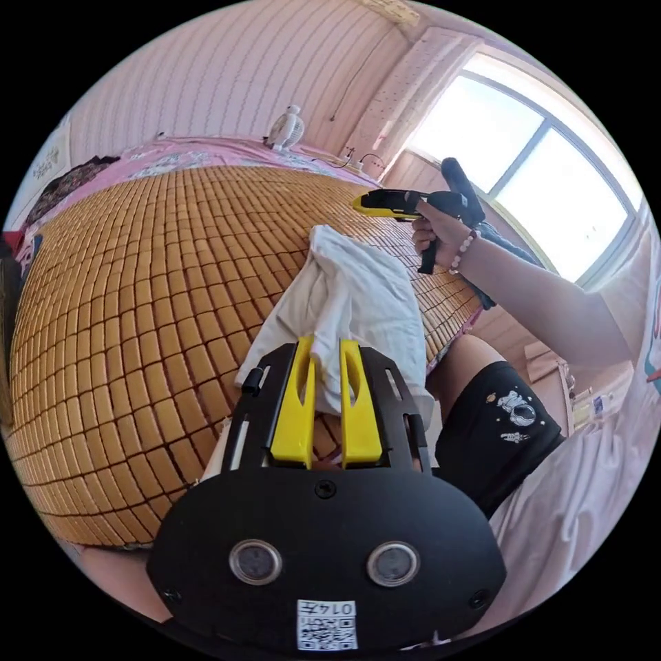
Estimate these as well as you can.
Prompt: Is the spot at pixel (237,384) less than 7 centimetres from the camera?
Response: nope

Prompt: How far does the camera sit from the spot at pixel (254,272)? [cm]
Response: 25.8

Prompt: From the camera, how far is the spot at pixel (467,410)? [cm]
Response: 27.2

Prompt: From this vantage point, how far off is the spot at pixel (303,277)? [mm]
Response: 267

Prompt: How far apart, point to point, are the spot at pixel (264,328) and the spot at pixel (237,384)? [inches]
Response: 2.7

